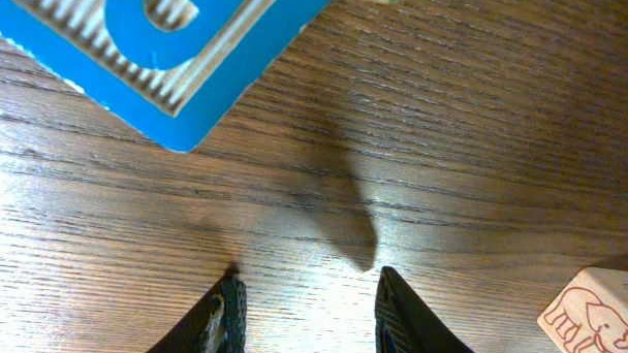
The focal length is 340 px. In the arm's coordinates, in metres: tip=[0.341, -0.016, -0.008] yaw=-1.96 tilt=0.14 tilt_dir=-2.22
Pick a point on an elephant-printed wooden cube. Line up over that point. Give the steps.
Elephant-printed wooden cube: at (583, 321)
Going straight down, the gripper lands at: (292, 280)
Error right in the image ≈ 0.100 m
Error up in the image ≈ -0.024 m
Image right, in the arm's axes = (cos(yaw), sin(yaw)) = (cos(-1.96), sin(-1.96)) = (-0.379, -0.925)
Image up, in the arm's axes = (-sin(yaw), cos(yaw)) = (0.925, -0.379)
Move = error right × image right + error up × image up = 0.100 × (-0.379, -0.925) + (-0.024) × (0.925, -0.379) = (-0.060, -0.083) m
New position = tip + move = (0.341, -0.016) + (-0.060, -0.083) = (0.281, -0.099) m
Distance to move = √((-0.060)² + (-0.083)²) = 0.102 m
Lined up before moving (within 0.02 m)? 0.102 ≥ 0.02, so no
